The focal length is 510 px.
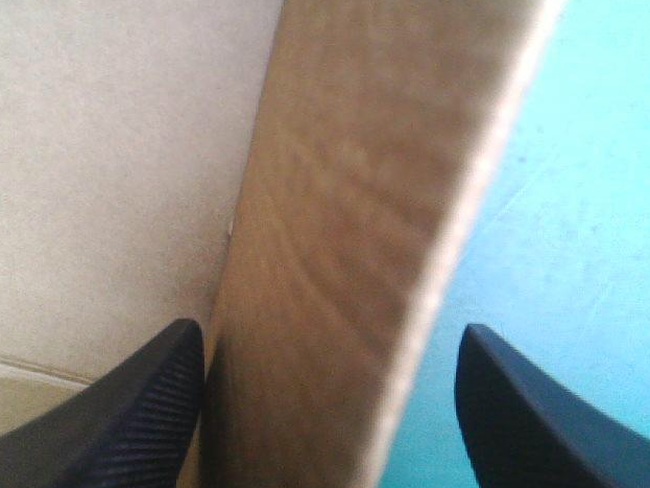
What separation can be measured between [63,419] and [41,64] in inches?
3.77

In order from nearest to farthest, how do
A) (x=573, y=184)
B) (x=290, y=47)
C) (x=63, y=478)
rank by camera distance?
1. (x=63, y=478)
2. (x=290, y=47)
3. (x=573, y=184)

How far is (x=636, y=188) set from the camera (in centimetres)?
15.1

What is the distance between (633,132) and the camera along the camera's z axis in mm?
146

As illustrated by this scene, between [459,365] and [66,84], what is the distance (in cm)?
12.1

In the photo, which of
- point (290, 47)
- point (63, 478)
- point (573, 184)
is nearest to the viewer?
point (63, 478)

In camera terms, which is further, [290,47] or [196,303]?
[196,303]

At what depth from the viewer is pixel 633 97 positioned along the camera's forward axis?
0.144m

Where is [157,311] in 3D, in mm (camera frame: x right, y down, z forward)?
(-50, 20, 154)

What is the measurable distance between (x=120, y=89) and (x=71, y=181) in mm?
29

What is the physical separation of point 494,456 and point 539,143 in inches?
3.42

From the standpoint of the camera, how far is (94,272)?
149mm

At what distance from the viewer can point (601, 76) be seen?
0.464 feet

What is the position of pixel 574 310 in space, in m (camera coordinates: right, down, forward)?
(0.077, 0.021, 0.162)

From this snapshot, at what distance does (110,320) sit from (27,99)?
0.065 metres

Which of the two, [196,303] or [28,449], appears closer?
[28,449]

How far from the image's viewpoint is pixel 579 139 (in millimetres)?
146

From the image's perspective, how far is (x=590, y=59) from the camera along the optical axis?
0.140 m

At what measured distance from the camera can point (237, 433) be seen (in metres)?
0.107

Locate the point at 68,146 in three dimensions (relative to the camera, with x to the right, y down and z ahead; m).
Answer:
(-0.069, -0.026, 0.138)

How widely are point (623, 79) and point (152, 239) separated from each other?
5.46 inches

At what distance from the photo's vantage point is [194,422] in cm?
11.8

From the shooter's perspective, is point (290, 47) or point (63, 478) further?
point (290, 47)
